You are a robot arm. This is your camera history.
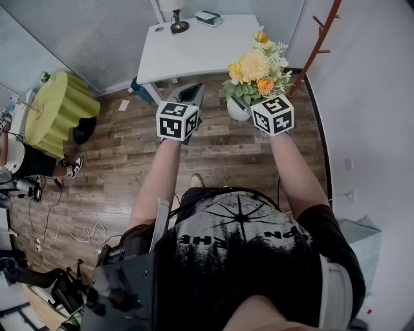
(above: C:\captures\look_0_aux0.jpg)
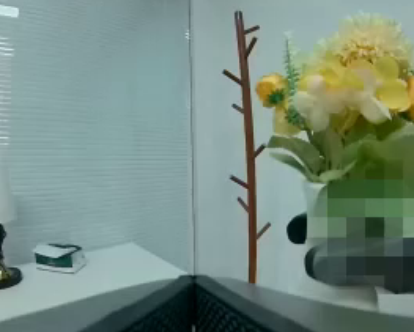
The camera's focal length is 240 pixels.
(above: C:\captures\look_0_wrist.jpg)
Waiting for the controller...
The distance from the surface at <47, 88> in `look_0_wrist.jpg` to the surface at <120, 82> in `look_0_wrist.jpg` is 31.9 centimetres.
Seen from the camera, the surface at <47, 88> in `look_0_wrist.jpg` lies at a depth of 79.0 centimetres.
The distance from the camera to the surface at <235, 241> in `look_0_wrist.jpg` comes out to 135.6 centimetres.
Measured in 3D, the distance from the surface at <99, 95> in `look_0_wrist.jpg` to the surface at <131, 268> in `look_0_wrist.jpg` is 71.3 centimetres.
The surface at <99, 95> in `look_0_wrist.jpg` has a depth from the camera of 93.3 centimetres.
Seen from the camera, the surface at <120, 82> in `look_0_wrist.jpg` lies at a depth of 99.5 centimetres.
